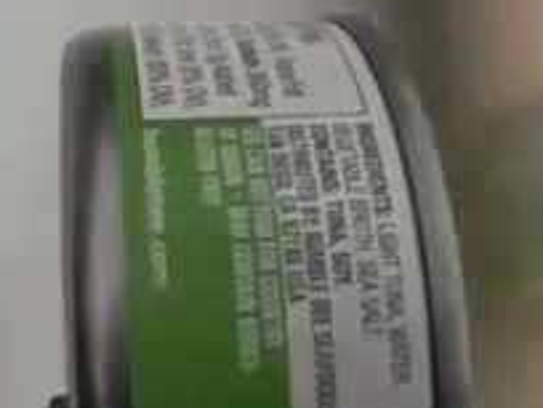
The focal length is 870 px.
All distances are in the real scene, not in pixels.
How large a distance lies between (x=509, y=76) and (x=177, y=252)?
24.6 centimetres

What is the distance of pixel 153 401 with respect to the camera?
70 millimetres

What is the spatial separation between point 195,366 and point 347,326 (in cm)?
1.4

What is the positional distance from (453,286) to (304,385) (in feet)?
0.057

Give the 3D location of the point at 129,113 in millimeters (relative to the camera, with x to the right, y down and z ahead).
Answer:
(-13, -8, 81)

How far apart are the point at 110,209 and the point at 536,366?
0.739 ft

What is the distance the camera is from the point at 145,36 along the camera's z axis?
88 mm

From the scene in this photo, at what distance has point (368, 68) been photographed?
0.296ft

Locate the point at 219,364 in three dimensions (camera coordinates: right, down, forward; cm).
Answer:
(-0.4, 1.4, 7.2)

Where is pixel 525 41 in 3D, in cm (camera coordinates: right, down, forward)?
(8.5, -5.4, 31.1)

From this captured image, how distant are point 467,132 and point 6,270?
154mm

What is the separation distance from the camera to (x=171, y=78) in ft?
0.276

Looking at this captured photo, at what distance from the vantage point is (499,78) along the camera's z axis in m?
0.294

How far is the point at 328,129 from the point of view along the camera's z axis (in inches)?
3.31

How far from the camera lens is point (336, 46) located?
9.2 cm

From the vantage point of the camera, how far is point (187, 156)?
0.079 metres

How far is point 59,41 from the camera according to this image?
0.219 meters

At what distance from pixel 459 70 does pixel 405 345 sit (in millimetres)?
221
